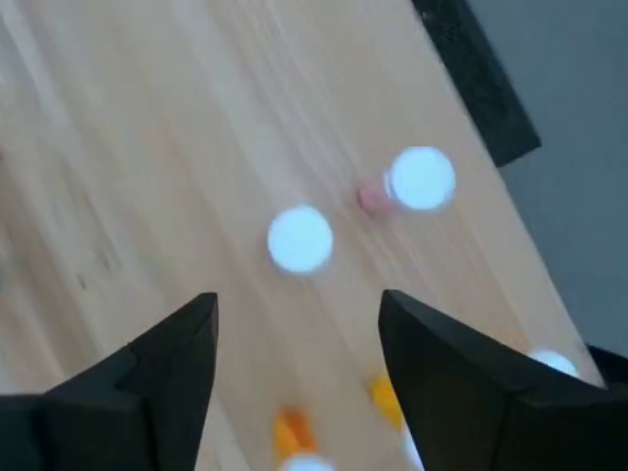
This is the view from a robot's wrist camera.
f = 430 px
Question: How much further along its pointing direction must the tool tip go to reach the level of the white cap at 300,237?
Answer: 62 millimeters or so.

